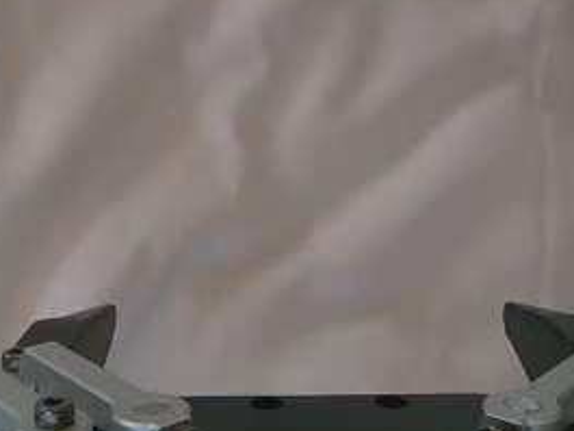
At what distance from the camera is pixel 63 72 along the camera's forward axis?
1.002ft

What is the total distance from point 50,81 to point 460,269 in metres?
0.204

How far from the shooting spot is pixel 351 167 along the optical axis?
0.398 meters

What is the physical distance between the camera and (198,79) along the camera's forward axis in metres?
0.365

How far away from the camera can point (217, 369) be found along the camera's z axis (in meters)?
0.273

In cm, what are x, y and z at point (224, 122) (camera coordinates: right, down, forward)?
(-2.6, -3.9, 35.7)

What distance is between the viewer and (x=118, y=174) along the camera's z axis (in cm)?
29.3

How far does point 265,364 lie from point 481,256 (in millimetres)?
168

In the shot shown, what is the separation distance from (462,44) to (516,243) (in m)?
0.171

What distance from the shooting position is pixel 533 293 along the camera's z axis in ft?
1.402

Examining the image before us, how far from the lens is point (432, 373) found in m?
0.336

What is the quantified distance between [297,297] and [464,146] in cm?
19.1

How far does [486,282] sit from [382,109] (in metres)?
0.104

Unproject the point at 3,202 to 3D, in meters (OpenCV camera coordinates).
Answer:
(-0.084, -0.004, 0.252)

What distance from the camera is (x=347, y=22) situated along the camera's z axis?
1.563 ft

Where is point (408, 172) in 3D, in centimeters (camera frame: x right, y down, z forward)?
(5.9, -2.2, 41.9)

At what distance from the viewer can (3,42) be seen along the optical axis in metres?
0.295
